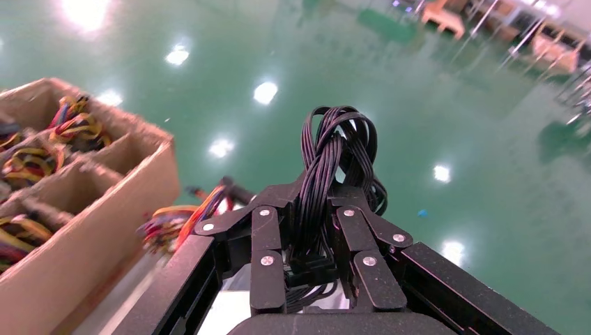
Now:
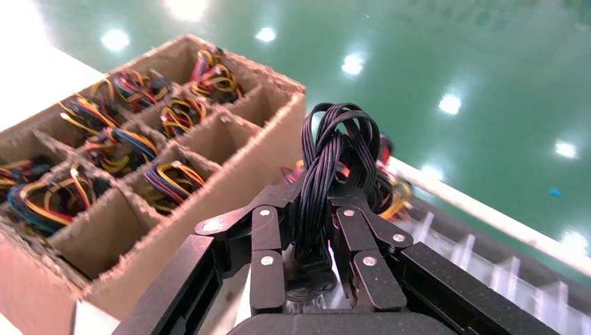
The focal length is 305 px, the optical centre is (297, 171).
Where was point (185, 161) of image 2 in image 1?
[31, 213]
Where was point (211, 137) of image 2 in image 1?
[67, 187]
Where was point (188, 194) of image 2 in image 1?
[31, 249]
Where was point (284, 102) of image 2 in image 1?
[150, 151]
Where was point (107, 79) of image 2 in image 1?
out of view
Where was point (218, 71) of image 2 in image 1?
[80, 119]
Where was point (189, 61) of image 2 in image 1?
[51, 106]
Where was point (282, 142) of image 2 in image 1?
[146, 189]
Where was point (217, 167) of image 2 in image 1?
[71, 217]
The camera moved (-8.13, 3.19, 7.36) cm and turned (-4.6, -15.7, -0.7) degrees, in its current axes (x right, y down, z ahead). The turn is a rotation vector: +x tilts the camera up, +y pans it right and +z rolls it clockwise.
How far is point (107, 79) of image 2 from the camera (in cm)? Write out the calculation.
Match in image 1: out of view, so can't triangulate
Depth ~ 45.5 cm
